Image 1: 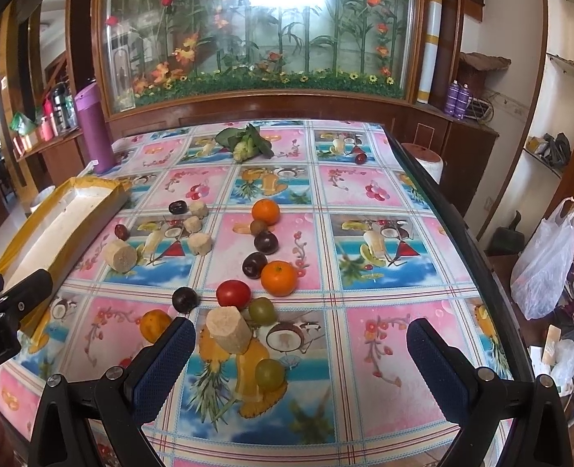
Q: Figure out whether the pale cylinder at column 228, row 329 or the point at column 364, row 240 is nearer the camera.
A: Comparing the point at column 364, row 240 with the pale cylinder at column 228, row 329, the nearer to the camera is the pale cylinder at column 228, row 329.
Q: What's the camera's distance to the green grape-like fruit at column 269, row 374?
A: The picture puts the green grape-like fruit at column 269, row 374 at a depth of 0.167 m.
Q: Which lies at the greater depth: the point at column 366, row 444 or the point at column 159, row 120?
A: Between the point at column 366, row 444 and the point at column 159, row 120, the greater distance from the camera belongs to the point at column 159, row 120.
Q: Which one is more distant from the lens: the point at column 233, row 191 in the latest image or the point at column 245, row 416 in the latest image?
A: Between the point at column 245, row 416 in the latest image and the point at column 233, row 191 in the latest image, the one that lies farther from the camera is the point at column 233, row 191 in the latest image.
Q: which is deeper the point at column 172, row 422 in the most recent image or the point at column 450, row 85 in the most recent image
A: Of the point at column 172, row 422 in the most recent image and the point at column 450, row 85 in the most recent image, the more remote from the camera is the point at column 450, row 85 in the most recent image.
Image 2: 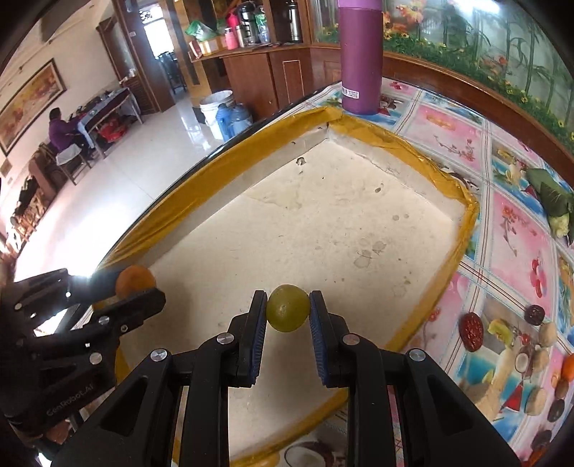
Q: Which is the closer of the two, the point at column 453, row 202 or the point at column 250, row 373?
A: Comparing how far the point at column 453, row 202 and the point at column 250, row 373 are from the camera, the nearer is the point at column 250, row 373.
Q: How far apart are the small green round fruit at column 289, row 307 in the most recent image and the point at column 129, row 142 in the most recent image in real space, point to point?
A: A straight line from the small green round fruit at column 289, row 307 in the most recent image to the point at column 129, row 142 in the most recent image would be 3.345 m long.
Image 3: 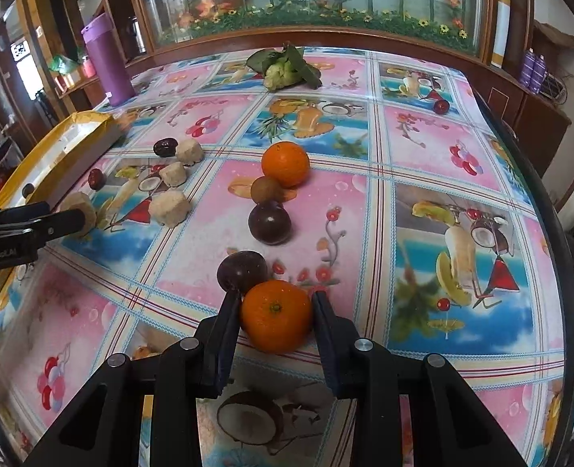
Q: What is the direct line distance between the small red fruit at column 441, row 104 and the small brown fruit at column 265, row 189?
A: Measured in 3D, the distance from the small red fruit at column 441, row 104 to the small brown fruit at column 265, row 189 is 0.273 m.
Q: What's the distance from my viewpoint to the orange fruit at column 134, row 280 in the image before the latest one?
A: The distance from the camera to the orange fruit at column 134, row 280 in the image before the latest one is 0.122 m.
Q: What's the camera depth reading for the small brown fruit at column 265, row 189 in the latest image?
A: By my estimate, the small brown fruit at column 265, row 189 in the latest image is 0.160 m from the camera.
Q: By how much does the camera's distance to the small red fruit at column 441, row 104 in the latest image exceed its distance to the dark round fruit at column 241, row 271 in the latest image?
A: From the viewpoint, the small red fruit at column 441, row 104 in the latest image is farther than the dark round fruit at column 241, row 271 in the latest image by approximately 0.121 m.
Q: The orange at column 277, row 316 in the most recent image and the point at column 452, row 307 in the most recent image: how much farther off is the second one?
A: The additional distance from the camera to the point at column 452, row 307 in the most recent image, beyond the orange at column 277, row 316 in the most recent image, is 0.020 m.
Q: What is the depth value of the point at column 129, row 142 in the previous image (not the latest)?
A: The point at column 129, row 142 in the previous image (not the latest) appears at a camera distance of 2.266 m.
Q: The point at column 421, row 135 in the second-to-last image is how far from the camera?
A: The point at column 421, row 135 in the second-to-last image has a depth from the camera of 0.243 m.
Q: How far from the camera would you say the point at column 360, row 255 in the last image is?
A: The point at column 360, row 255 in the last image is at a depth of 0.147 m.
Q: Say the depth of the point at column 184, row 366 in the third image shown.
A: The distance between the lens and the point at column 184, row 366 in the third image shown is 0.064 m.
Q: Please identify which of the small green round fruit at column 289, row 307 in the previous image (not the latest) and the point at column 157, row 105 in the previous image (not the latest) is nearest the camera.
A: Of the small green round fruit at column 289, row 307 in the previous image (not the latest) and the point at column 157, row 105 in the previous image (not the latest), the shallower in depth is the small green round fruit at column 289, row 307 in the previous image (not the latest).
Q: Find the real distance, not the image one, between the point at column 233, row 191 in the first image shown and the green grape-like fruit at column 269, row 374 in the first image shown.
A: The straight-line distance between the point at column 233, row 191 in the first image shown and the green grape-like fruit at column 269, row 374 in the first image shown is 0.288 m.
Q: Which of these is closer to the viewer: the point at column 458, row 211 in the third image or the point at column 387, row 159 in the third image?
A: Of the point at column 387, row 159 in the third image and the point at column 458, row 211 in the third image, the one nearer the lens is the point at column 458, row 211 in the third image.
